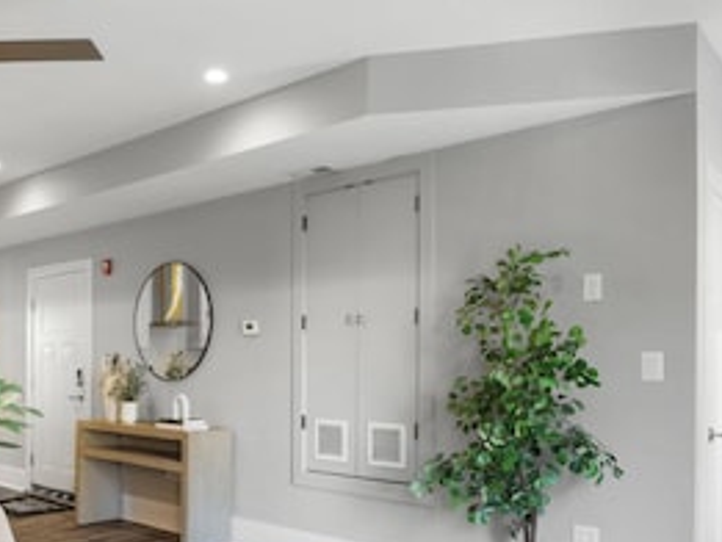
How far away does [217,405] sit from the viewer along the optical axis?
5.15 m

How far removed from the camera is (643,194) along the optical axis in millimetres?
3685

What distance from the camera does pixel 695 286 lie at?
11.5ft

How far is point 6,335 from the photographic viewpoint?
22.9ft

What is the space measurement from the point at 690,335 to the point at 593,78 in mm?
1205

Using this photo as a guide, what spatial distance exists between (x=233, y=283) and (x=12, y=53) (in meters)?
2.65

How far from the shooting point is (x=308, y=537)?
452 cm

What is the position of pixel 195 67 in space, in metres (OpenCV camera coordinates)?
(-0.85, -0.98, 3.74)

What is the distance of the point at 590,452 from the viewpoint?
136 inches

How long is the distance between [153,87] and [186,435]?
216 cm

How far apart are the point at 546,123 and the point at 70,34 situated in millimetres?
2287

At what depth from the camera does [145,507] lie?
17.4 feet

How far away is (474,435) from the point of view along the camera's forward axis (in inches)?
154

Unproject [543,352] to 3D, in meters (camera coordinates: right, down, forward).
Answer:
(0.79, 0.39, 3.55)

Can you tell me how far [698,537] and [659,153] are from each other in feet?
5.58

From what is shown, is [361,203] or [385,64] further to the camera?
[361,203]

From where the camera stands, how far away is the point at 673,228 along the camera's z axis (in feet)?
11.8

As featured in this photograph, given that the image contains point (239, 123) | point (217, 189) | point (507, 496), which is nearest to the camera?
point (507, 496)

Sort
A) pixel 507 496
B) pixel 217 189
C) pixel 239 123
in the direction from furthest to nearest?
pixel 217 189 → pixel 239 123 → pixel 507 496

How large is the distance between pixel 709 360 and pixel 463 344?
1118mm

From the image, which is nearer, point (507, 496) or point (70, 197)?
point (507, 496)

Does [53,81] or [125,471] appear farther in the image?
[125,471]

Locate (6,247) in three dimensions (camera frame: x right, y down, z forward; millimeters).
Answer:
(-3538, -233, 7023)
